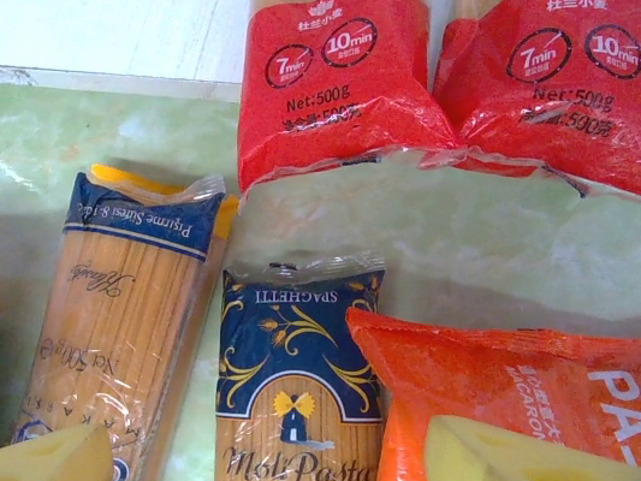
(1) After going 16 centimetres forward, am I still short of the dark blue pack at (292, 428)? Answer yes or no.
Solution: no
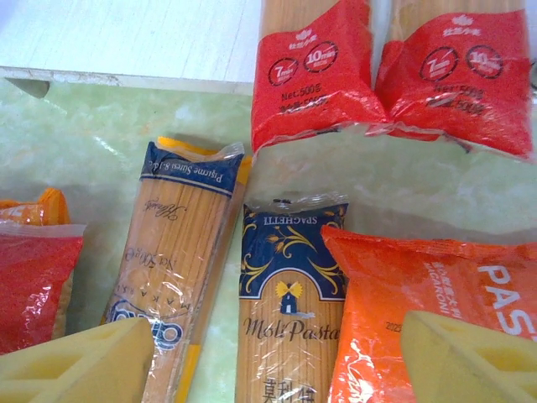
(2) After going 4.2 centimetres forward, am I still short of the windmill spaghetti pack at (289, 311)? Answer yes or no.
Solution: yes
